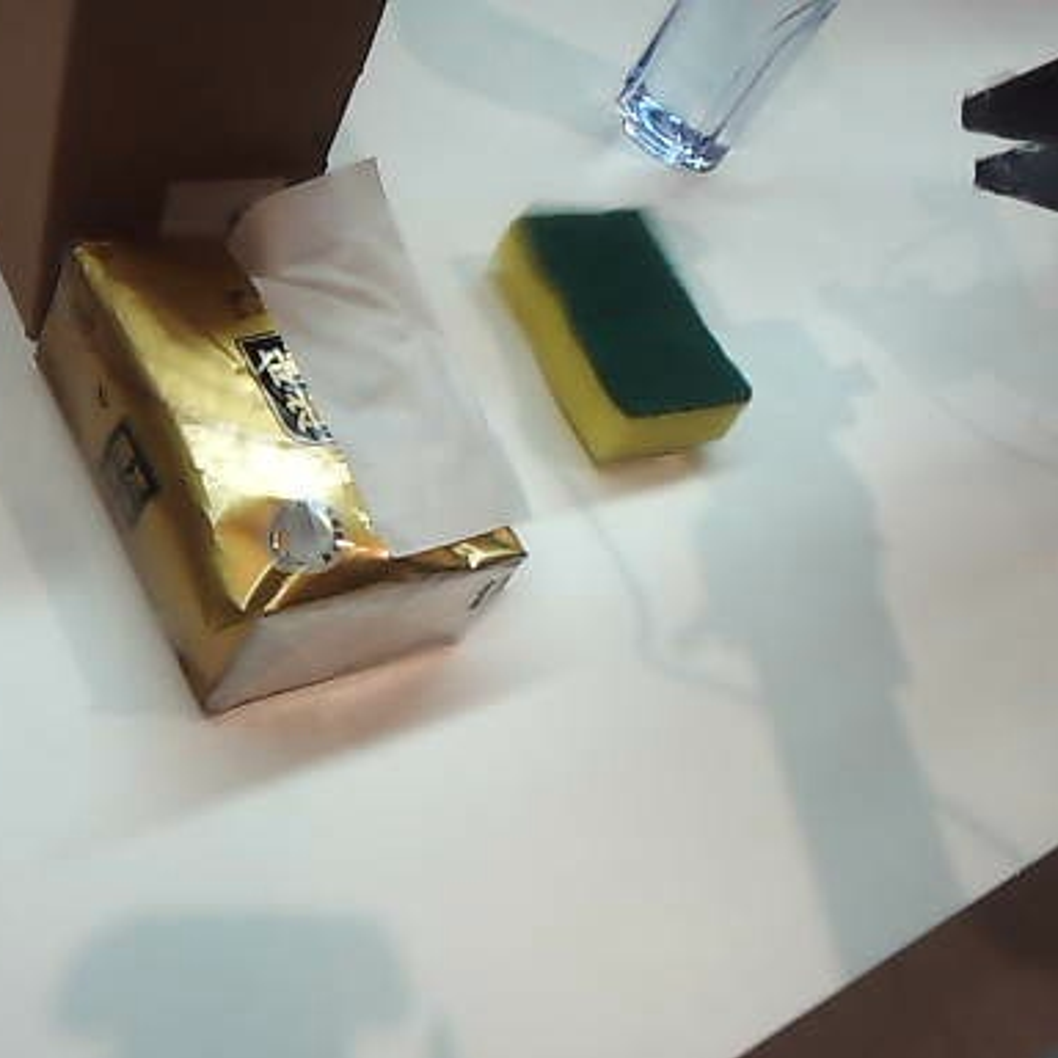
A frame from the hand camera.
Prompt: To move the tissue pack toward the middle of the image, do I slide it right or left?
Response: Right

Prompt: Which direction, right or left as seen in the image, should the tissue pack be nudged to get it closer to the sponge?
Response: Right

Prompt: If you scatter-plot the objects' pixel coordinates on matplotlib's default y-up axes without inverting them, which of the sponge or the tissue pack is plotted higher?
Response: The tissue pack

